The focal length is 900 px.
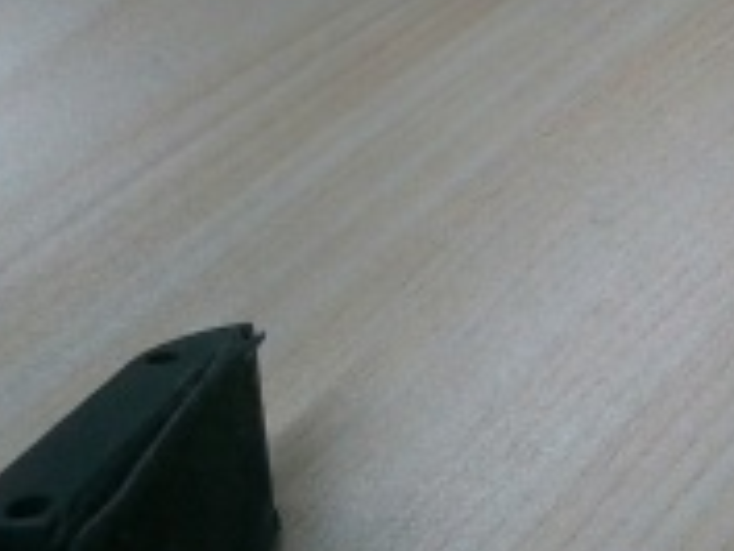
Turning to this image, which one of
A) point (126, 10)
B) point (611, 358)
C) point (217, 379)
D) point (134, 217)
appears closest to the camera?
point (217, 379)

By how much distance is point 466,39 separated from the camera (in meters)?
0.141

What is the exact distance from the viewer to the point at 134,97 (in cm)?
14.5

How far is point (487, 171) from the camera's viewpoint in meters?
0.128

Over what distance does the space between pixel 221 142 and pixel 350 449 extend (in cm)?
5.2

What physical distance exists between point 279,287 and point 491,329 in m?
0.029

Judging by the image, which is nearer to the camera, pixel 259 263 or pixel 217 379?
pixel 217 379

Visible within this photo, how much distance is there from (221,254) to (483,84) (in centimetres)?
4.6

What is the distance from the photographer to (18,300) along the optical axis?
0.423 ft

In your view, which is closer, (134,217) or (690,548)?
(690,548)

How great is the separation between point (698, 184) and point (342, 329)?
0.174 ft

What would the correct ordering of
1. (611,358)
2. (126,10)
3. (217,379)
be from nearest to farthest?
(217,379), (611,358), (126,10)

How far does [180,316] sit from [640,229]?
6.2cm

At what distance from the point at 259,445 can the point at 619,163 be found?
6.6cm

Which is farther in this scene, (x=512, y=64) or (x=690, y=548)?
(x=512, y=64)

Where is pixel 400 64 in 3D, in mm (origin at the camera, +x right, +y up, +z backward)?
(6, 32, -141)

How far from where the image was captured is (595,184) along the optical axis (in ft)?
0.406

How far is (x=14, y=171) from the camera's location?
5.53 inches

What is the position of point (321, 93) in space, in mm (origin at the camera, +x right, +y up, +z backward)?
(-6, 27, -140)

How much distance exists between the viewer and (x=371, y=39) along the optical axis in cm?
14.4

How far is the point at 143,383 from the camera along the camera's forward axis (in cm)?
7.9

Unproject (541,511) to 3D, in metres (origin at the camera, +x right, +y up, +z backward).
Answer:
(0.020, -0.027, -0.102)

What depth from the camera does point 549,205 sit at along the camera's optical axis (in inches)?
4.85
